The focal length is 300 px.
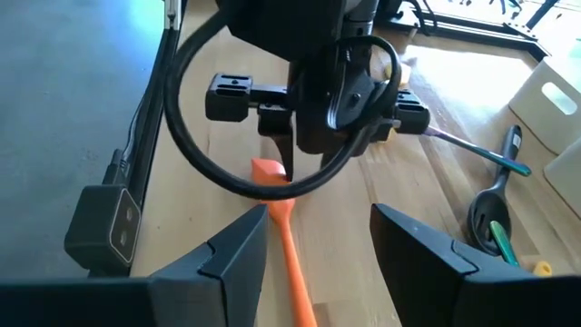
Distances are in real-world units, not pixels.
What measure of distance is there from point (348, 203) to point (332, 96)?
0.470 ft

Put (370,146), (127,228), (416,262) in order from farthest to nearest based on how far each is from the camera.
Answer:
(370,146), (127,228), (416,262)

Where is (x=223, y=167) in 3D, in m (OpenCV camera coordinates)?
(-0.072, 0.004, 0.293)

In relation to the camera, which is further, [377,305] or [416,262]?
[377,305]

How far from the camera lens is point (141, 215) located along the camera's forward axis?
0.810 ft

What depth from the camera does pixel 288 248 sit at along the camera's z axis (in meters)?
0.253

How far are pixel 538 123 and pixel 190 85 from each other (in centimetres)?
50.7

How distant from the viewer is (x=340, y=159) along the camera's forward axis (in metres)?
0.173

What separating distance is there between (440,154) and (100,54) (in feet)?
1.447

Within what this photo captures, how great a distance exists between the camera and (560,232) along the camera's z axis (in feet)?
1.123

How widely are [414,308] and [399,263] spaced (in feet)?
0.038

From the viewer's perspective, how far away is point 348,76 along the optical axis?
0.192m

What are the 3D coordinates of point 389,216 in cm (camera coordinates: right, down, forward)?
(2.9, 1.6, 9.0)

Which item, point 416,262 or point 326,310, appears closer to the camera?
point 416,262

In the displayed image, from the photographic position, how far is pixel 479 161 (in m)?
0.387

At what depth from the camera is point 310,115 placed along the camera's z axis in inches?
7.36

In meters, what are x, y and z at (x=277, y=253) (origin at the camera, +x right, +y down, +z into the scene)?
(-0.016, 0.078, 0.252)

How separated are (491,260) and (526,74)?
2.286 feet

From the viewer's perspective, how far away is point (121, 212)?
0.198 metres

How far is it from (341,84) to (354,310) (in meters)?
0.177

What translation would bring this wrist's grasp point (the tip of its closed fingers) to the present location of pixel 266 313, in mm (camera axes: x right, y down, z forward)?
(-33, 96, 113)

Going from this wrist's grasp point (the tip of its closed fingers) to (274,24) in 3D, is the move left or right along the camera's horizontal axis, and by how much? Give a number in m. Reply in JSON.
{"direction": "left", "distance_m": 0.021}

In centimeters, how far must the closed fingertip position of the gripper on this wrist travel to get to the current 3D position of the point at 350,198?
20.2

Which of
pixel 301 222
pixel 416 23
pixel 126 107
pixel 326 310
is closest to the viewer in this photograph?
pixel 326 310

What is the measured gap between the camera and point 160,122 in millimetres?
312

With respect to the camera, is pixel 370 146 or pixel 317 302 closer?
pixel 317 302

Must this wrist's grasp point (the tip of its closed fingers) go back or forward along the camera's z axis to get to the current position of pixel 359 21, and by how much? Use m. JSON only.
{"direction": "forward", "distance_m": 0.083}
